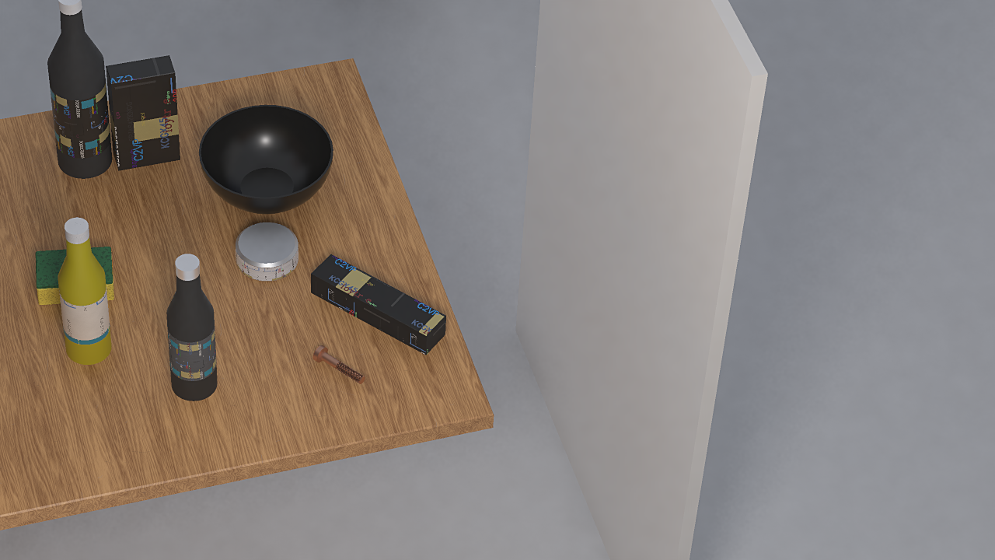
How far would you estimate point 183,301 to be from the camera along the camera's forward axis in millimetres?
3354

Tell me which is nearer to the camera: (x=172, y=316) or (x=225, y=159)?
(x=172, y=316)

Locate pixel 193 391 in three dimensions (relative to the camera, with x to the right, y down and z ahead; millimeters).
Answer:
(-394, 144, 3459)

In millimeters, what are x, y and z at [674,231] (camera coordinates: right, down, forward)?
(235, -65, 3554)

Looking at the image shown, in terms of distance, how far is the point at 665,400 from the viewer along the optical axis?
12.282ft

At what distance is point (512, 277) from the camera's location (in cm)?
460.2

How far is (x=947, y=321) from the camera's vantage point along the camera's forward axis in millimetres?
4577

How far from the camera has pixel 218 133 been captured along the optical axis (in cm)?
373.4

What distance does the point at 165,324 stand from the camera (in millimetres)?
3561

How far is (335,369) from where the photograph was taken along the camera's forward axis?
3.520 meters

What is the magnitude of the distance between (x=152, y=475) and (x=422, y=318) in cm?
41.8

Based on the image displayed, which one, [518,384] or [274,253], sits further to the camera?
[518,384]

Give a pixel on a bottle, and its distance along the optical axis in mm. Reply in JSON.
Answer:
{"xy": [83, 298], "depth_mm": 3413}

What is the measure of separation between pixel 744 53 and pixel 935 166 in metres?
1.737

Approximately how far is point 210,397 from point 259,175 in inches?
16.05

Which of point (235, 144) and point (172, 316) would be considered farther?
point (235, 144)

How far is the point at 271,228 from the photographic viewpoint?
3642 millimetres

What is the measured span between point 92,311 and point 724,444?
1311 mm
